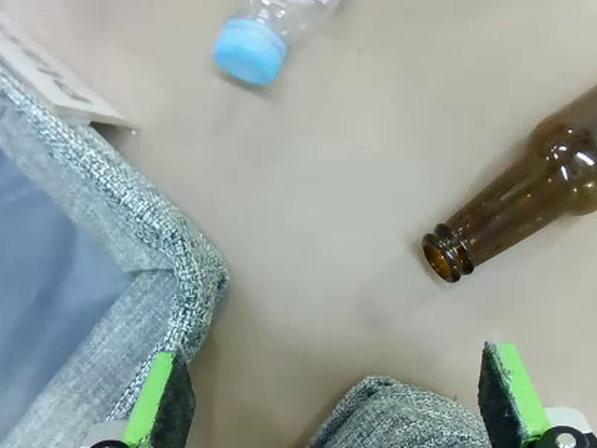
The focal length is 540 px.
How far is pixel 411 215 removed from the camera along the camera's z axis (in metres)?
0.262

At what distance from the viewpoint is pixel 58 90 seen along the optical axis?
0.195 m

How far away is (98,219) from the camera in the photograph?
21.3 cm

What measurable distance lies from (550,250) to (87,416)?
244mm

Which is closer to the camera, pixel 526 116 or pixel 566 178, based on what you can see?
pixel 566 178

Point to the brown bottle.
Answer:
(563,167)

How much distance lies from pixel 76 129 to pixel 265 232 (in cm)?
11.0

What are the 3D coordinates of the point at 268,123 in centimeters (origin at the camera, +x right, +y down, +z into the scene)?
(-1.5, -4.9, 26.0)

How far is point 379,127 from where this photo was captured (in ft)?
0.871

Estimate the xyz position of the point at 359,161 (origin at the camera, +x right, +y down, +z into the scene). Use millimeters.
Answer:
(30, -31, 262)

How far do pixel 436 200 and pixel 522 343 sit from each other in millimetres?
89

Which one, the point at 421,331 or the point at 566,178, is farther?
the point at 421,331

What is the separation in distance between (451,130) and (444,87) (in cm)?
2.4

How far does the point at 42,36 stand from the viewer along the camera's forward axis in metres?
0.254

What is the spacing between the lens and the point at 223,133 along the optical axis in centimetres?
25.8

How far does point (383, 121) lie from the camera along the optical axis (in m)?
0.266

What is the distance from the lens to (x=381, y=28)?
272mm

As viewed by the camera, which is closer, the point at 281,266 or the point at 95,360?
the point at 95,360
